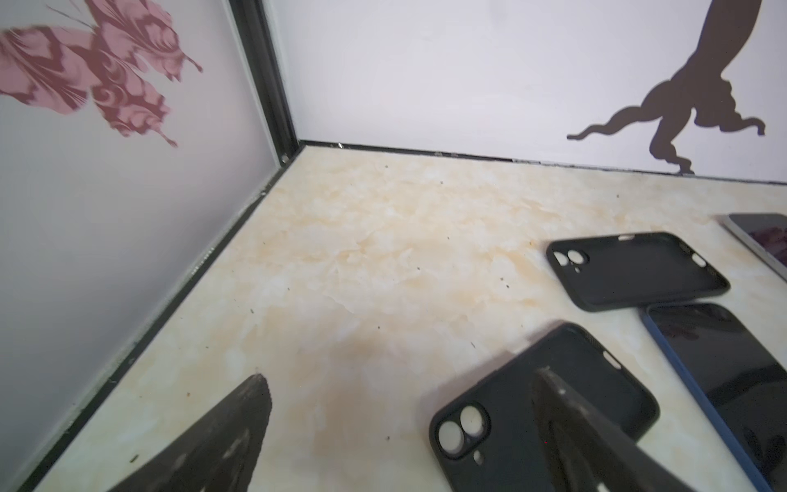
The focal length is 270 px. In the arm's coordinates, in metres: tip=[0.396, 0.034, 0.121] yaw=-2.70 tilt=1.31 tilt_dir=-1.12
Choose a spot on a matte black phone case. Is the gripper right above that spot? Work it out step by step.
Matte black phone case: at (512, 468)
Where the gripper would land: (396, 468)
Error right in the picture ≈ 0.070 m
Error up in the picture ≈ -0.001 m
Picture right, in the arm's axes = (cos(yaw), sin(yaw)) = (cos(-2.70), sin(-2.70)) = (-0.904, -0.427)
Picture up, in the arm's axes = (-sin(yaw), cos(yaw)) = (0.427, -0.904)
Move = error right × picture right + error up × picture up = 0.070 × (-0.904, -0.427) + (-0.001) × (0.427, -0.904) = (-0.064, -0.029) m
New position = tip + move = (0.396, 0.034) + (-0.064, -0.029) = (0.332, 0.005) m
Length of the move = √((-0.064)² + (-0.029)²) = 0.070 m
Lined up (within 0.02 m)? 0.070 ≥ 0.02, so no
